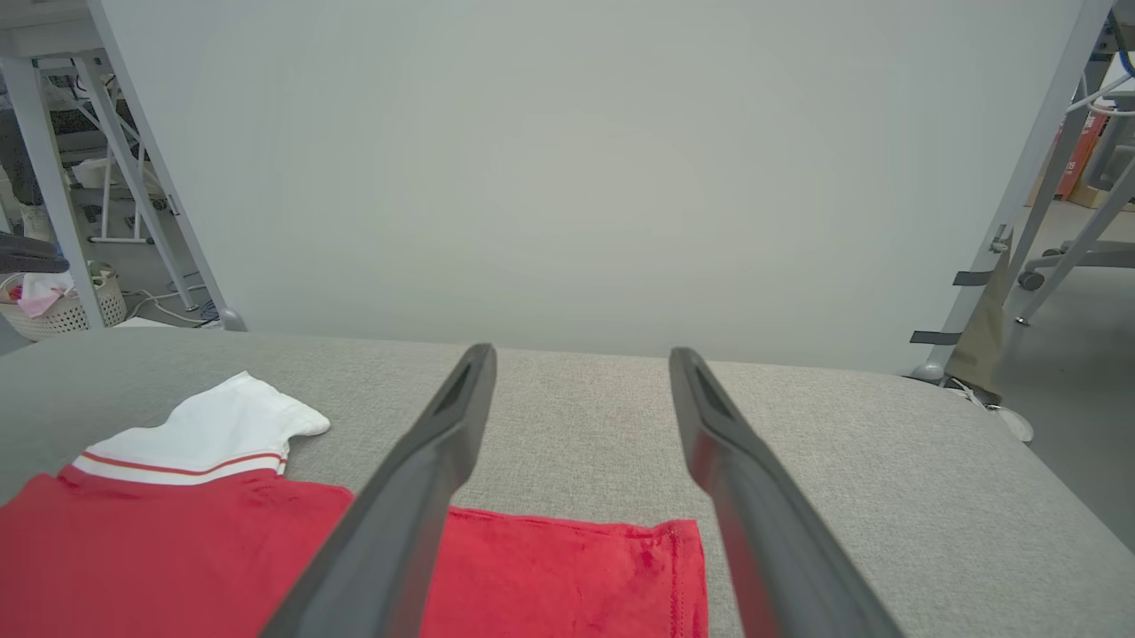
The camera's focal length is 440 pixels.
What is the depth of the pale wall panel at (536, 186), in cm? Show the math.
Real size: about 117.0 cm
Edge pixels: (176, 186), (1006, 186)
Size in the image = 1006 - 176 = 830 px
Distance = focal length * real size / size in the image = 440 * 117.0 / 830 = 62.0 cm
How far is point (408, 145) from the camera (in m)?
0.59
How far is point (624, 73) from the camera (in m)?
0.50
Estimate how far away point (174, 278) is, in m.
1.32
